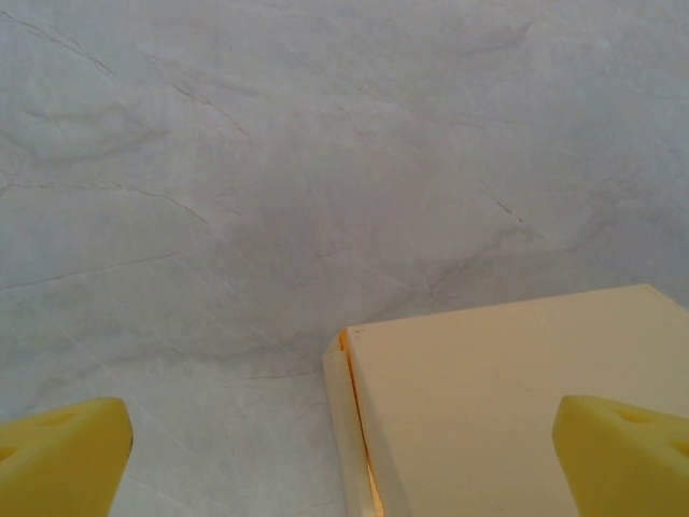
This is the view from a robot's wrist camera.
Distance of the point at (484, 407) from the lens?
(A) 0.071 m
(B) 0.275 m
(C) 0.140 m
C
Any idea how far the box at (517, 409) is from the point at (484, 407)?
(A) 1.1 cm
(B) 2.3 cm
A
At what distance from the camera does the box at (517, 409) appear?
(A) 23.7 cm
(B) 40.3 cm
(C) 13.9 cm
C
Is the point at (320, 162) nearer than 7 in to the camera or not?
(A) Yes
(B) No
B
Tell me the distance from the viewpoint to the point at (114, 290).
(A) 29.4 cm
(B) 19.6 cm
B
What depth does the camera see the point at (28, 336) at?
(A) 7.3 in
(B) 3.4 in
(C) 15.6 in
A
